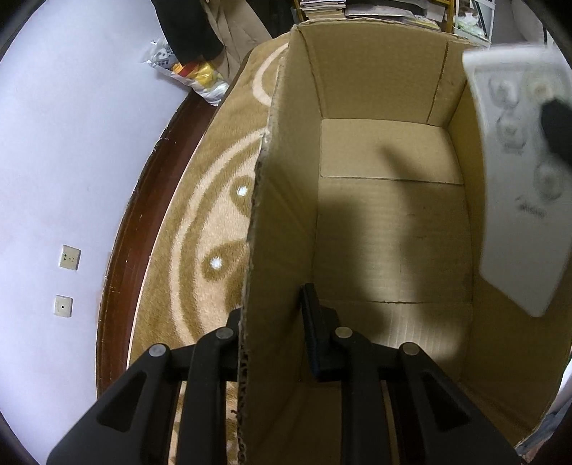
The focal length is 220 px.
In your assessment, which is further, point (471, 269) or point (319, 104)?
point (319, 104)

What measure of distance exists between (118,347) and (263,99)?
1.198 metres

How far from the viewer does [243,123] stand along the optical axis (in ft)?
0.843

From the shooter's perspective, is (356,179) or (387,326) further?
(356,179)

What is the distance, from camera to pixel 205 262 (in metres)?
0.209

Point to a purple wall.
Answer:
[69, 143]

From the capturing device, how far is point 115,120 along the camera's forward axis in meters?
0.615

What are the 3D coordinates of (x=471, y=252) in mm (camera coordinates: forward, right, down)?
(135, 154, 17)

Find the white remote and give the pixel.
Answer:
(520,178)

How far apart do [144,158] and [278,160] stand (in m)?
1.033

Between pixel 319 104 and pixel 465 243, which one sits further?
pixel 319 104

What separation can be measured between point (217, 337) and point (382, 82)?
205mm

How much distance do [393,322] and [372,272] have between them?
42mm

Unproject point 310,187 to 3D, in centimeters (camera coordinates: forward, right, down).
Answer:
(14.3, 1.6, -3.0)

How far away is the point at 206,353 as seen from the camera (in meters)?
0.063

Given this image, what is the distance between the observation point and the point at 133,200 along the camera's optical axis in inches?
32.30

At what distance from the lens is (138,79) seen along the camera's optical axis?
618mm

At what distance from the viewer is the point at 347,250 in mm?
162

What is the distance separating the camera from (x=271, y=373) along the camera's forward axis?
8.2cm
